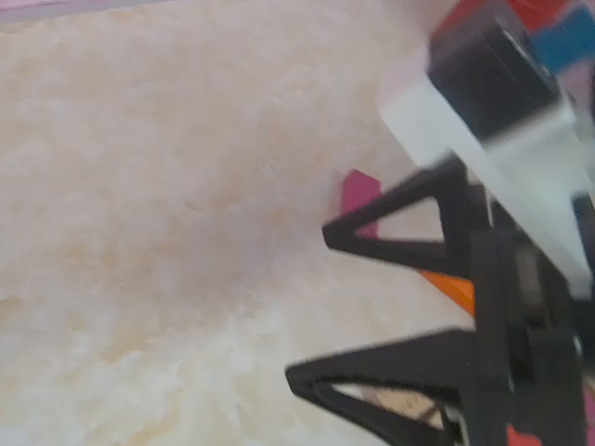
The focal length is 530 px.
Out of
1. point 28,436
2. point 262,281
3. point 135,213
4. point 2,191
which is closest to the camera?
point 28,436

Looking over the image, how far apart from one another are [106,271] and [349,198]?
0.220m

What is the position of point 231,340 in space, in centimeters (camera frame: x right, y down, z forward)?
(-4.9, 7.6, 37.5)

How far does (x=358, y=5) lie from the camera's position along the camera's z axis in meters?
0.678

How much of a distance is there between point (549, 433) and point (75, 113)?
36.3cm

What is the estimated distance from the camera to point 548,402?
0.198 m

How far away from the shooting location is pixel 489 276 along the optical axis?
0.675 ft

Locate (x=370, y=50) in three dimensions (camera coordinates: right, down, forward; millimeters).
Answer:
(76, -186, 634)

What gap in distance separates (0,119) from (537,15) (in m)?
0.549

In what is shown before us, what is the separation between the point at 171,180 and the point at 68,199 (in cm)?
8.6

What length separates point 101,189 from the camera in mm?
382

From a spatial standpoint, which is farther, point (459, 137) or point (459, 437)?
point (459, 437)

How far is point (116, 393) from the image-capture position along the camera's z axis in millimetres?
319

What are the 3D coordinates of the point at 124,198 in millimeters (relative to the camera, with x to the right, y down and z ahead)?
(-134, -17, 388)

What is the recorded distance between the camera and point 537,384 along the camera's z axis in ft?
0.646

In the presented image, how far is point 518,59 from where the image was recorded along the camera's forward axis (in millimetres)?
171

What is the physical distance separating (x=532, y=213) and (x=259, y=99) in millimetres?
356

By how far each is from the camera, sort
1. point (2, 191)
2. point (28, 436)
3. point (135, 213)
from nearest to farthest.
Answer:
1. point (28, 436)
2. point (2, 191)
3. point (135, 213)

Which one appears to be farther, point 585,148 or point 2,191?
point 2,191

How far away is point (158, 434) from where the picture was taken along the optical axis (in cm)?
32.1

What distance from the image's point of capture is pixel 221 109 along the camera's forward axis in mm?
483

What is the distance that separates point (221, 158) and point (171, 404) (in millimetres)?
200
